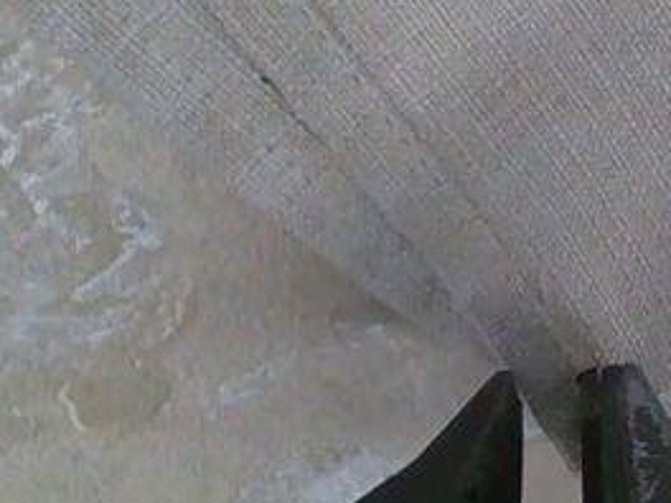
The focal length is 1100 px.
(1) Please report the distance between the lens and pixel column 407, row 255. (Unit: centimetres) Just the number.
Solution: 15.0
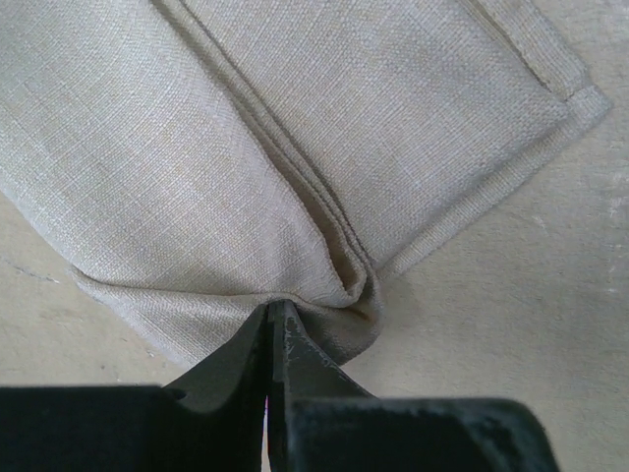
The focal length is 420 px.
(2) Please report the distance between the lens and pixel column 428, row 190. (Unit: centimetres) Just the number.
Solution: 12.5
